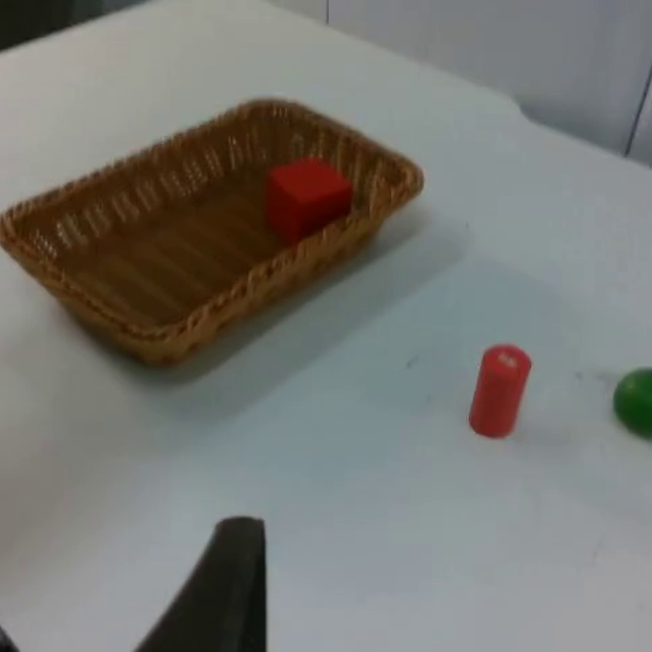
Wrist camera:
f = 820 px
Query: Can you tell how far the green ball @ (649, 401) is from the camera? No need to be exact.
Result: approximately 51 centimetres
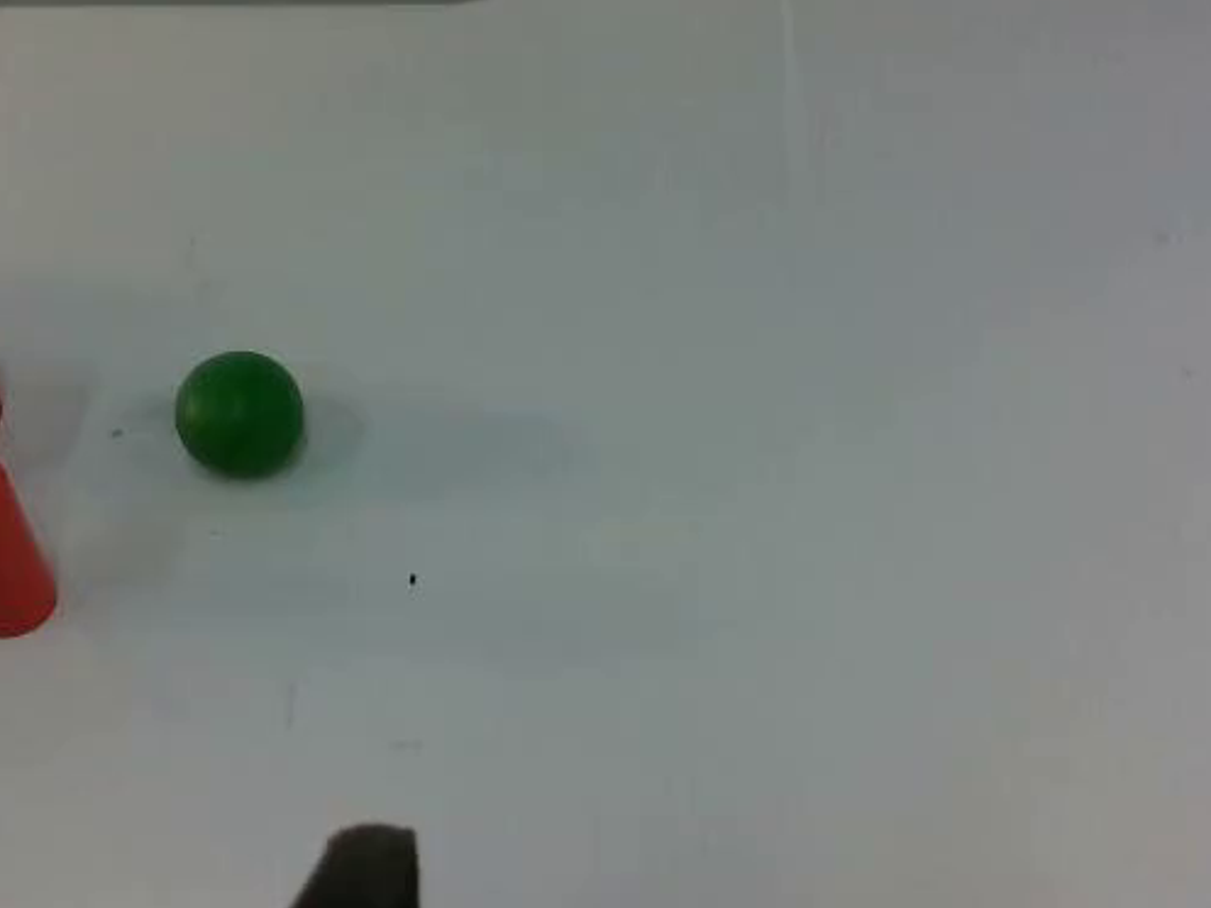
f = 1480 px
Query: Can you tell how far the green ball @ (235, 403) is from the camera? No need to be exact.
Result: approximately 50 centimetres
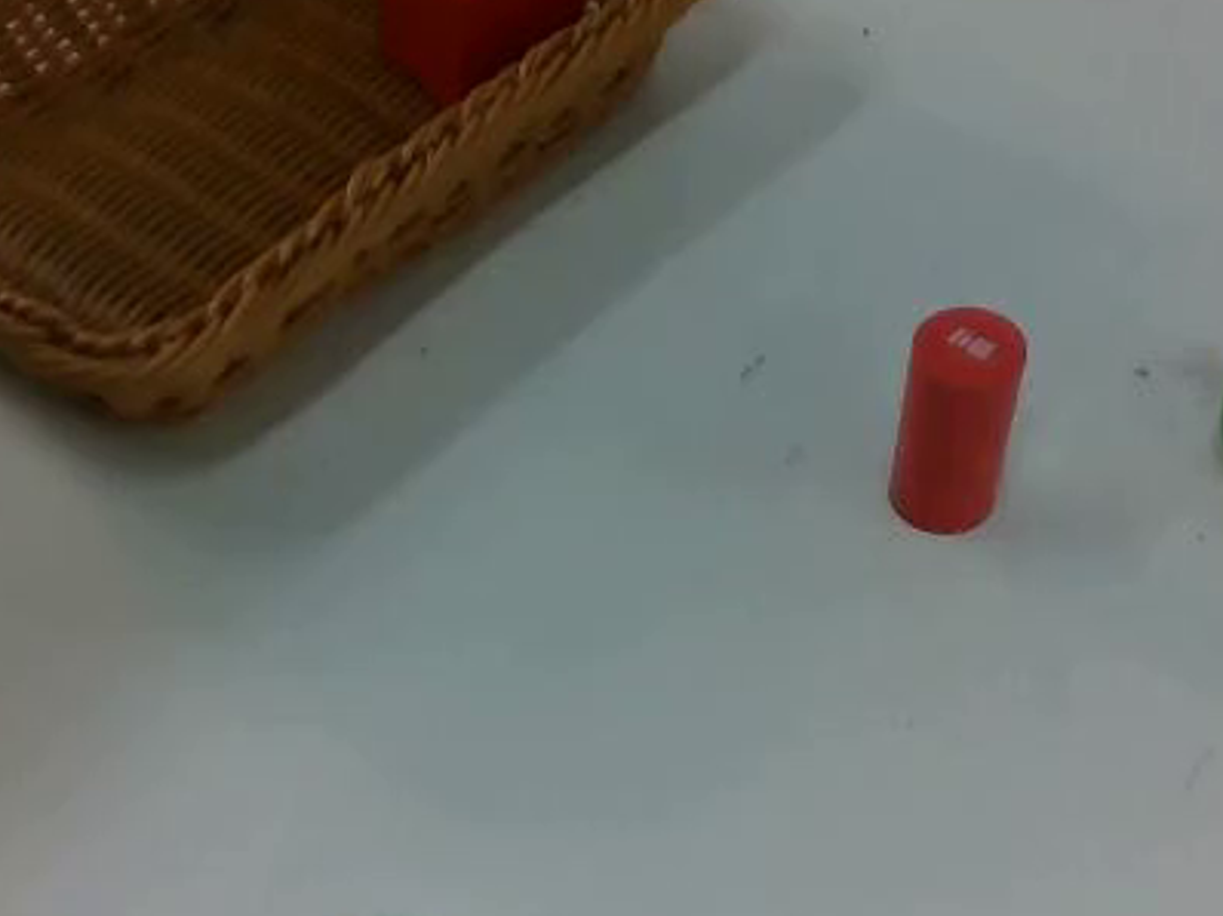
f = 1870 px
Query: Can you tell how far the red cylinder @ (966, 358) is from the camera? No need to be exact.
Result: approximately 47 centimetres
